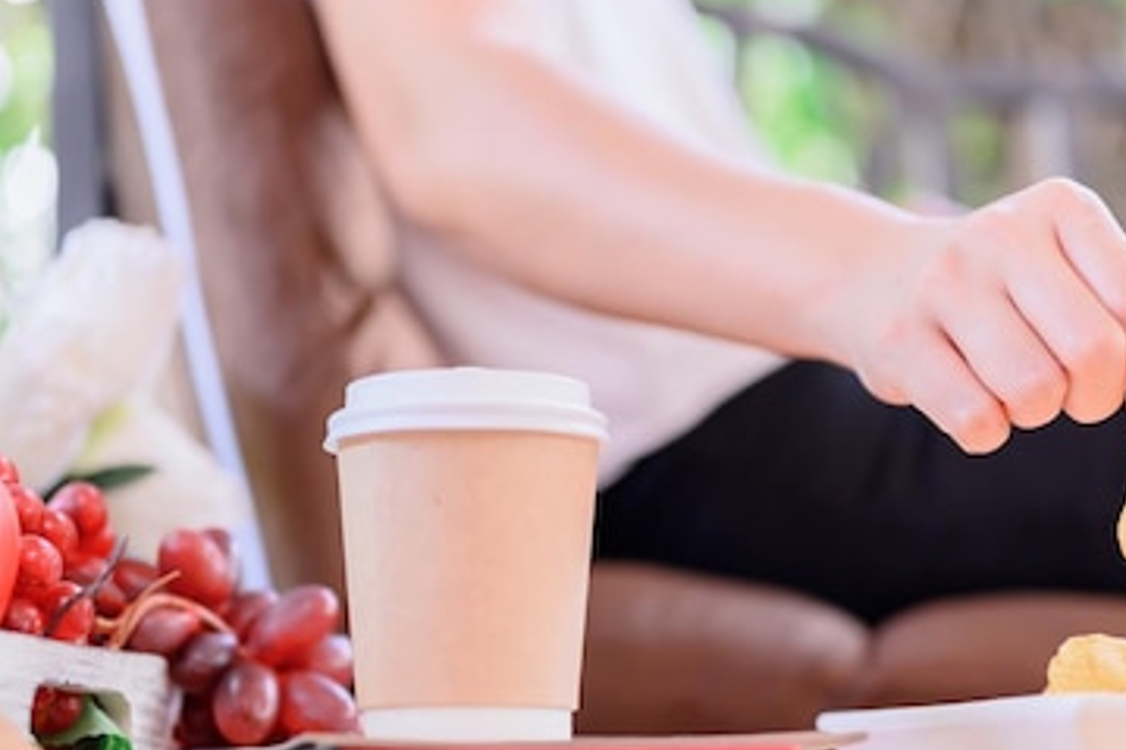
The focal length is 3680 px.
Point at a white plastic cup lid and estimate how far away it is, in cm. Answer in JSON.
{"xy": [465, 403], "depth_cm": 117.0}
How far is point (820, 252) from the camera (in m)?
1.503
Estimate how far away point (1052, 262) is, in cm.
120.8
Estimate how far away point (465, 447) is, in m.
1.173
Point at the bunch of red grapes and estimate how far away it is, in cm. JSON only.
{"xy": [177, 622], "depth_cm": 132.3}
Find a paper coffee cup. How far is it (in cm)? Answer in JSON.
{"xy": [468, 547], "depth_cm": 117.5}
